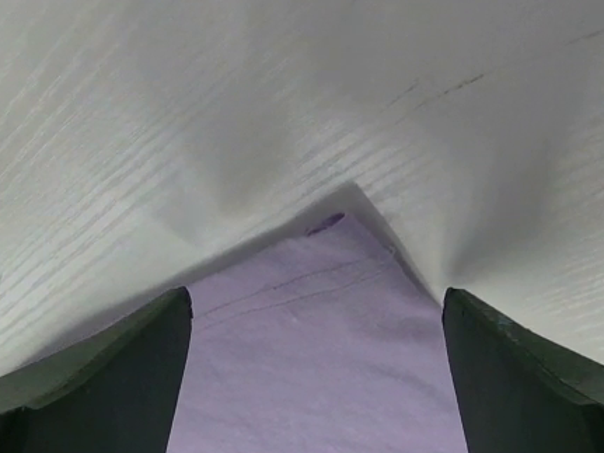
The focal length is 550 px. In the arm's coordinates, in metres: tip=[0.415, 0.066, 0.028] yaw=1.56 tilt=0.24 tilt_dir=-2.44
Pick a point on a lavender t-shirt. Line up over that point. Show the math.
Lavender t-shirt: at (318, 452)
Where the gripper would land: (322, 266)
Gap right in the picture ≈ -0.002 m
Gap up in the picture ≈ -0.105 m
Picture right, in the arm's axes = (cos(yaw), sin(yaw)) = (cos(1.56), sin(1.56)) = (0.011, 1.000)
Picture up, in the arm's axes = (-sin(yaw), cos(yaw)) = (-1.000, 0.011)
Move = gap right × picture right + gap up × picture up = -0.002 × (0.011, 1.000) + (-0.105) × (-1.000, 0.011) = (0.105, -0.003) m
New position = tip + move = (0.415, 0.066) + (0.105, -0.003) = (0.520, 0.063) m
Length of the move = √(0.105² + (-0.003)²) = 0.105 m
Lined up before moving (within 0.02 m)? 0.105 ≥ 0.02, so no
